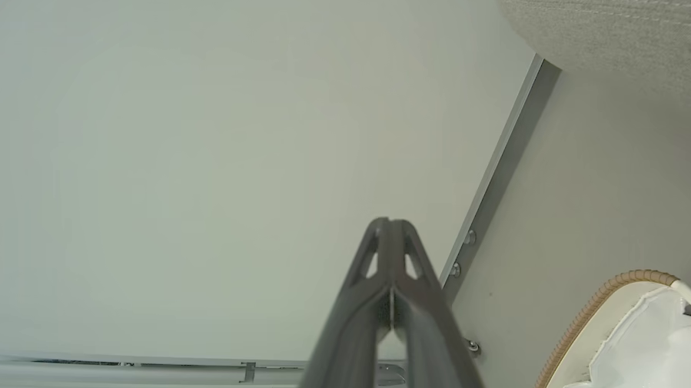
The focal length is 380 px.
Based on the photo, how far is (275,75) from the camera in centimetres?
66.0

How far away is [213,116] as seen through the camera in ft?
2.235

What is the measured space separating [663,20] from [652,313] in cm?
31.8

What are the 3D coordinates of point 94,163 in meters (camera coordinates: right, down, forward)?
(-0.435, -0.052, 0.691)

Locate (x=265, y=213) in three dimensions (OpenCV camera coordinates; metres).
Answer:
(-0.160, 0.041, 0.777)

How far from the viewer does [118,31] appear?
61.1 cm

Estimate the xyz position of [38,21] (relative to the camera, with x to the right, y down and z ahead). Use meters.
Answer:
(-0.445, -0.249, 0.588)

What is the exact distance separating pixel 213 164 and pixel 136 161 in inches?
5.04

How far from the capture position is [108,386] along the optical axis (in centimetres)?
81.0

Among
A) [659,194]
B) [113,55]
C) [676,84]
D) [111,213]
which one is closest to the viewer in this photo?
[676,84]

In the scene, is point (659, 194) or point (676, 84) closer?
point (676, 84)

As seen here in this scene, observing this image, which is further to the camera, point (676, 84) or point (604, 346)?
point (604, 346)

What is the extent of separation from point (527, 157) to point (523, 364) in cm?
43.2

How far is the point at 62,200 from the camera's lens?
2.348ft

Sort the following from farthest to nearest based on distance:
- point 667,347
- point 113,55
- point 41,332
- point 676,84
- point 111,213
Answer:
point 41,332 → point 111,213 → point 113,55 → point 667,347 → point 676,84

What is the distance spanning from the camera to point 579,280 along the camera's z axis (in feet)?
1.954

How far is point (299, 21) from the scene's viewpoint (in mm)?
625

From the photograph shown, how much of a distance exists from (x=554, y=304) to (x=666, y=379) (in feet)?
0.892

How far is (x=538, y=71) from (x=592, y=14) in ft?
1.600

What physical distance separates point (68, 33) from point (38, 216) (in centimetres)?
34.2

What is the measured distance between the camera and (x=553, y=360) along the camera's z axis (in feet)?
1.331

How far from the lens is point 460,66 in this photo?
664 millimetres
